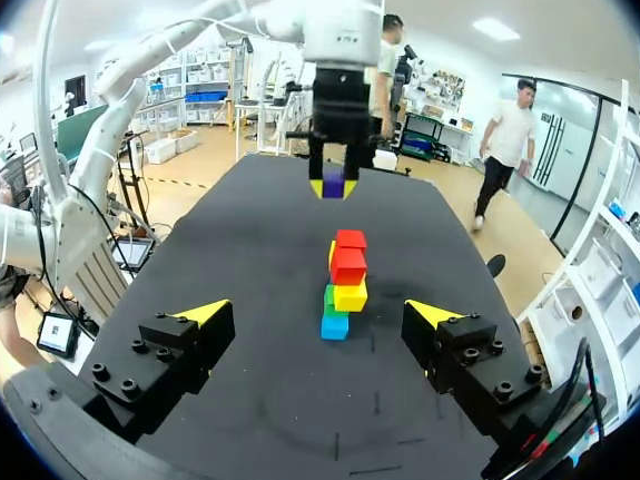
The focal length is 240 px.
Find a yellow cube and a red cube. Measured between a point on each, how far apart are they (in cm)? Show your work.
Yellow cube: pixel (350, 296), depth ≈ 23.9 cm
Red cube: pixel (347, 260), depth ≈ 24.0 cm
Gap across the image ≈ 4.0 cm
Depth gap = 24.0 − 23.9 = 0.1 cm
Total distance = √(gap across the image² + depth gap²) = √(4.0² + 0.1²) = 4.0 cm
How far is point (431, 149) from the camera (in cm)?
400.2
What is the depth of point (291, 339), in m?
0.271
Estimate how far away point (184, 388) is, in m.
0.053
